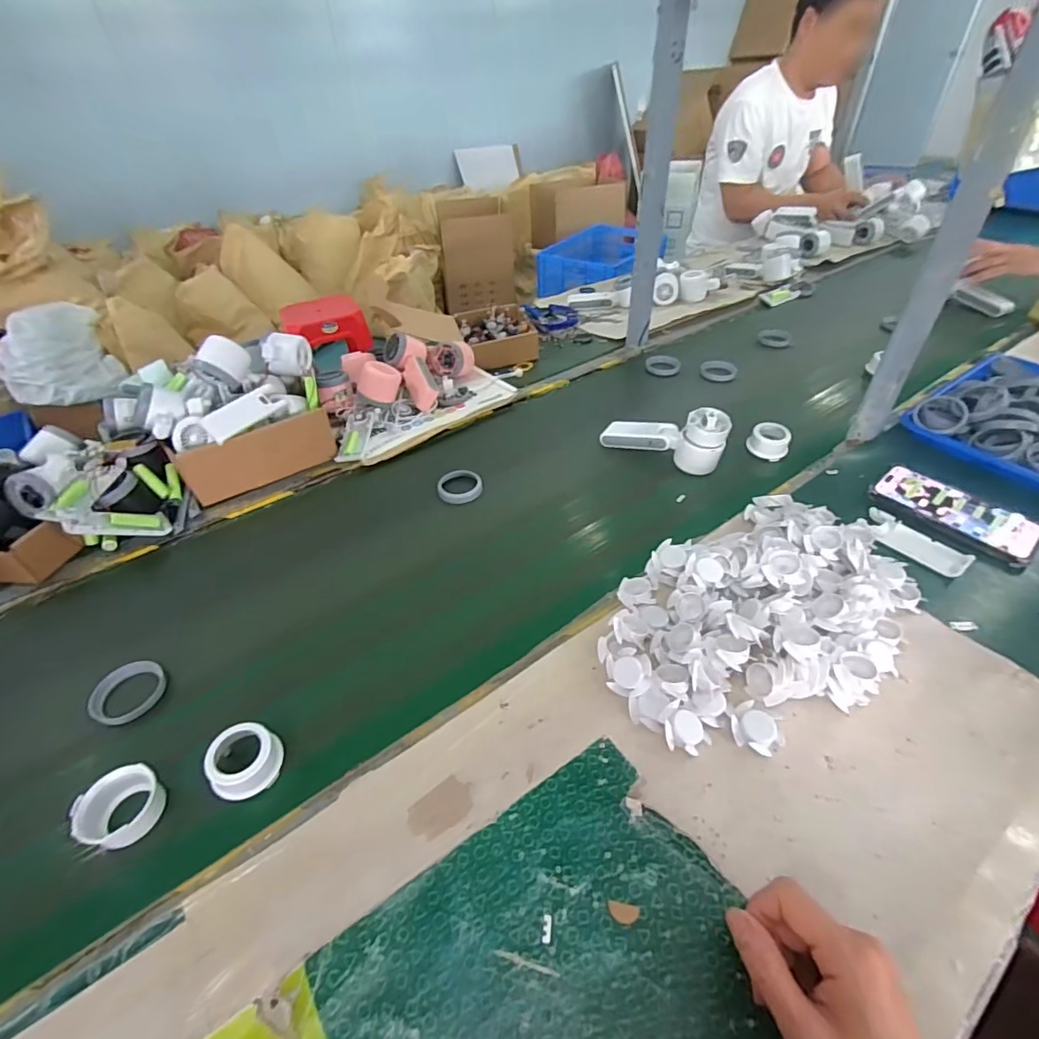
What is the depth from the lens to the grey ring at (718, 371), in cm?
92.2
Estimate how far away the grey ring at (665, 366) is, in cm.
93.8
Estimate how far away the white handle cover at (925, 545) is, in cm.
56.5
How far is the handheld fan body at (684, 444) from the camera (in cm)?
71.2
